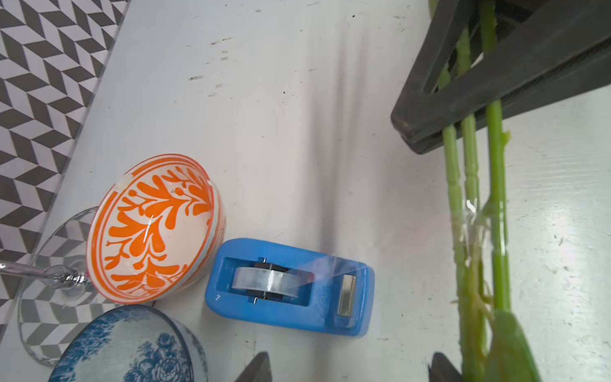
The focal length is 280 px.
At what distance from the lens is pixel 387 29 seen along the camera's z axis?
29.7 cm

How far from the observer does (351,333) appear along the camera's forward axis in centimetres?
18.6

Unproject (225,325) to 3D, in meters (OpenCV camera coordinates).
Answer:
(-0.067, 0.109, 0.245)

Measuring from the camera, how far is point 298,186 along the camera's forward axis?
10.49 inches

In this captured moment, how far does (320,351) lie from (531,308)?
0.154 m

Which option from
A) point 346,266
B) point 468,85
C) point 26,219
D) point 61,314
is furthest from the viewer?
point 26,219

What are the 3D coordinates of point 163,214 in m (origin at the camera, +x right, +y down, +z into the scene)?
(-0.131, 0.022, 0.279)

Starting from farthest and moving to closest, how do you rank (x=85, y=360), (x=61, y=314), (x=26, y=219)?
(x=26, y=219) > (x=61, y=314) > (x=85, y=360)

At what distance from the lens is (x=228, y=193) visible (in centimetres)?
29.3

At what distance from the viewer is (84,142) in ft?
1.332

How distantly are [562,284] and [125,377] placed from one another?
0.335 meters

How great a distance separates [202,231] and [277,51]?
0.213m

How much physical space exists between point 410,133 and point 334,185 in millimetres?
153

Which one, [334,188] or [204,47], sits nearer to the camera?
[334,188]

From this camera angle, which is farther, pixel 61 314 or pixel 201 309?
pixel 61 314

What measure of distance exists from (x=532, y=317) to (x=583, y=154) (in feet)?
0.412

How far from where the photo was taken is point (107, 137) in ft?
1.286

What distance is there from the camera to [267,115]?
31.1cm

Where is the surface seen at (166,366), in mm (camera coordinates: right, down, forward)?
(-110, 133, 233)

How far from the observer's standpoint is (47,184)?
1.325 ft

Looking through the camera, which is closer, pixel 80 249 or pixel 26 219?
pixel 80 249

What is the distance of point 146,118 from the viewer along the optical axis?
1.247 feet

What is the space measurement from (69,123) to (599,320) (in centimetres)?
60.4
